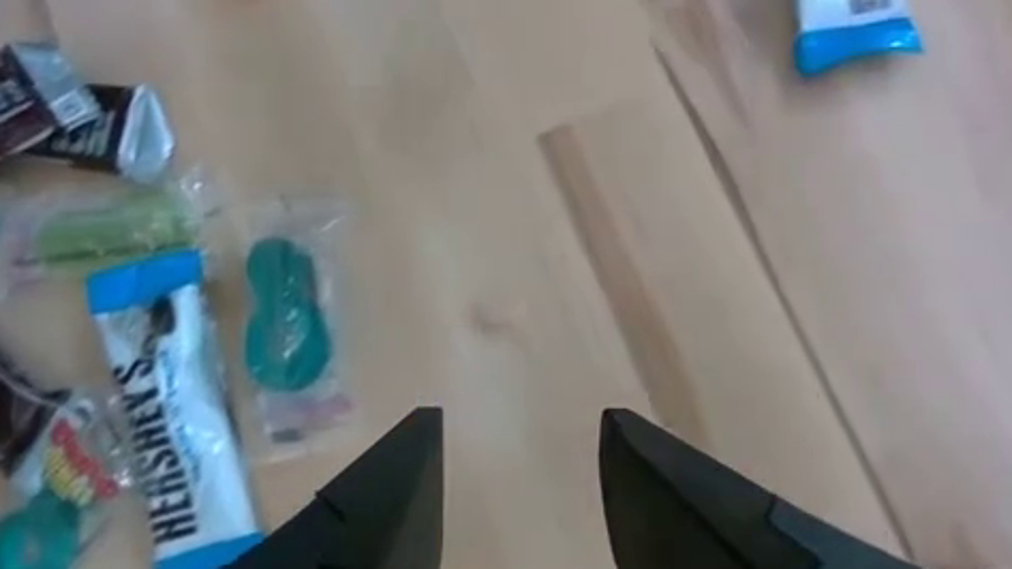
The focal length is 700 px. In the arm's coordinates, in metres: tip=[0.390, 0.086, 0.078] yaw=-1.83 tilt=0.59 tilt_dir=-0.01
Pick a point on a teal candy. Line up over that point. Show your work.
Teal candy: pixel (28, 548)
Going straight down, the gripper lands at: (561, 460)
Gap right in the image: about -0.143 m
Gap up in the image: about -0.025 m
Image right, in the arm's axes = (cos(yaw), sin(yaw)) = (cos(-1.83), sin(-1.83)) = (-0.256, -0.967)
Image up, in the arm's axes = (-sin(yaw), cos(yaw)) = (0.967, -0.256)
Move = gap right * image right + gap up * image up = -0.143 * (-0.256, -0.967) + (-0.025) * (0.967, -0.256) = (0.012, 0.145) m
Goal = tip + move = (0.390, 0.086) + (0.012, 0.145) = (0.402, 0.231) m
Distance to move = sqrt(0.012^2 + 0.145^2) = 0.145 m
Lined up already (within 0.02 m)? 0.145 >= 0.02, so no
